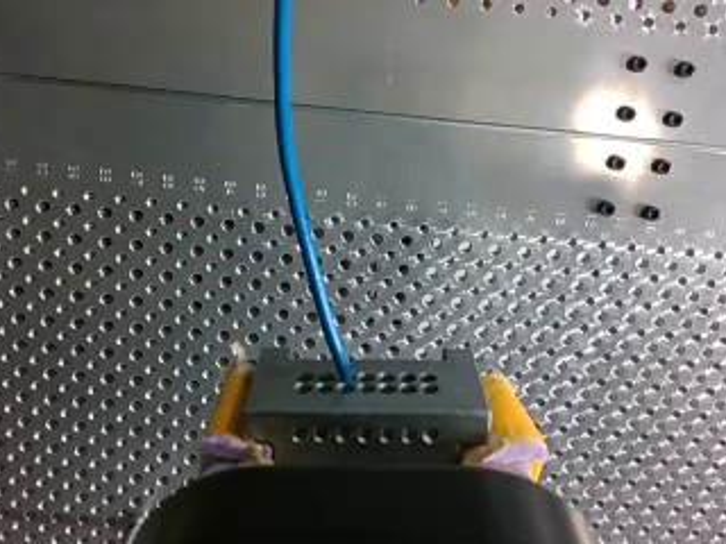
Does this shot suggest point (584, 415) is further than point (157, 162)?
Yes

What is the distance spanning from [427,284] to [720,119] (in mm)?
212

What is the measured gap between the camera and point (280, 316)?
476mm

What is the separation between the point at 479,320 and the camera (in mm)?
475

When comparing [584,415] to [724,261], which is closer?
[724,261]

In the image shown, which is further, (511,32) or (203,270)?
(203,270)

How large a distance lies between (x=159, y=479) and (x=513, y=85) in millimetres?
375

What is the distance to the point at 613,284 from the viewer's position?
0.469 meters

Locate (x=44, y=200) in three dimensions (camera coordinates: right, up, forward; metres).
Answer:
(-0.207, 0.046, 0.447)

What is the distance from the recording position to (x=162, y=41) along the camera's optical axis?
0.420m

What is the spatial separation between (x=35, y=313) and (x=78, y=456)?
113 mm

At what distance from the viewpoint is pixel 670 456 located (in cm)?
50.8

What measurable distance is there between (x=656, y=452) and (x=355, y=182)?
30.1 cm

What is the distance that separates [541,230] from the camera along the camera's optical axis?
0.457m

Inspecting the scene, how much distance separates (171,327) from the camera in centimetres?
47.3

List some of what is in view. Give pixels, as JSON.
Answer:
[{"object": "connector", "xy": [364, 397]}]

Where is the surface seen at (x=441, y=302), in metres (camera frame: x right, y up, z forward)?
(0.054, -0.021, 0.471)

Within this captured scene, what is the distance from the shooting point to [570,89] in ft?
1.417
